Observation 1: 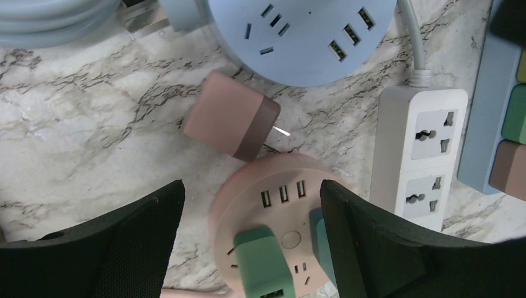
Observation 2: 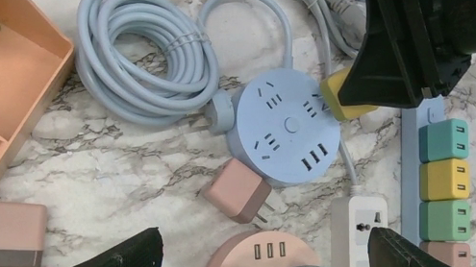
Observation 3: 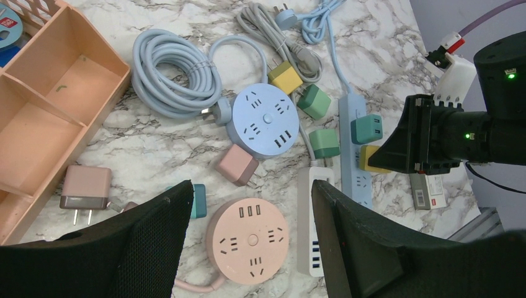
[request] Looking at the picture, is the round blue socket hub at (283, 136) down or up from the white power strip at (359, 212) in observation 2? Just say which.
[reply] up
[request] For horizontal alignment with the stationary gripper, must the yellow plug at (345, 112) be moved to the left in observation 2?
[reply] yes
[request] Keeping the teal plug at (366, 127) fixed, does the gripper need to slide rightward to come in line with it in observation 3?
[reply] yes
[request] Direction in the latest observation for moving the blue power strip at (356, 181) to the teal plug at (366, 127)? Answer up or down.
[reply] up
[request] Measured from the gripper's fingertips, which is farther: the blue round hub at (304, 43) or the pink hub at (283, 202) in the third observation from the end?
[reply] the blue round hub
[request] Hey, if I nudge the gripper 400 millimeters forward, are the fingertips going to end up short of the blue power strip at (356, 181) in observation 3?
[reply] no
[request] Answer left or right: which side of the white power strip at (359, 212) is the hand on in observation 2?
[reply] left
